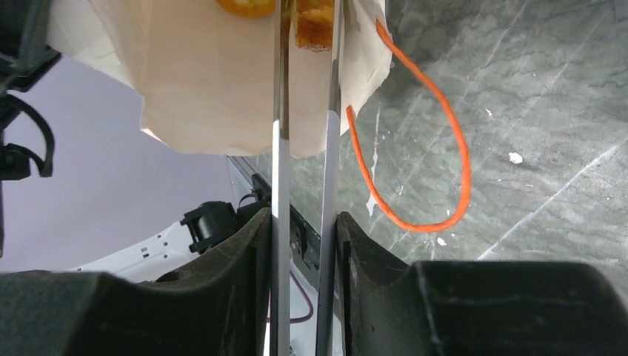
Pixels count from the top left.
If the paper bag at (192, 115) were pushed to the thin metal rod at (332, 151), would it move closer to the viewer or farther from the viewer?
(1) farther
(2) closer
2

Across the image, toward the thin metal rod at (332, 151), which way does the paper bag at (192, 115) need to go? Left or right?
(1) left
(2) right
2

